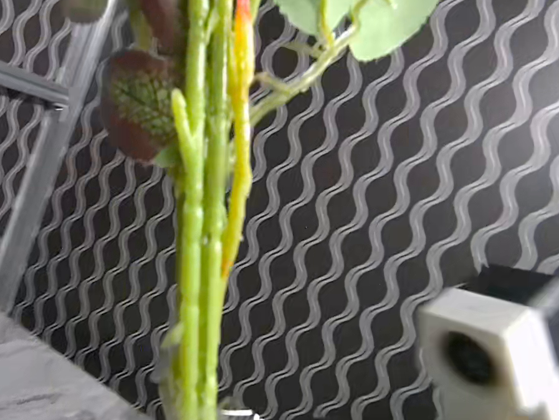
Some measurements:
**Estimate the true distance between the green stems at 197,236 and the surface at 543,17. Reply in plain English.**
About 628 millimeters apart.

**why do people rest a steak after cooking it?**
resting lets the juices settle so less runs out when you cut it.

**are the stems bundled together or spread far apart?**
the main stems are bundled close together.

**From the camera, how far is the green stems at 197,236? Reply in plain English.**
74 millimeters, roughly.

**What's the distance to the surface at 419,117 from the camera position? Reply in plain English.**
Roughly 594 millimeters from the viewpoint.

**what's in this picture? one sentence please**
a bunch of green and yellow-orange plant stems with some leaves in front of a dark surface with grey wavy lines, with a white blocky object at the lower right.

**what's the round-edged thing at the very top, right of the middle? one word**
leaf

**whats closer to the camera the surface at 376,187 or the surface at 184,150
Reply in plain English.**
Should be the surface at 184,150.

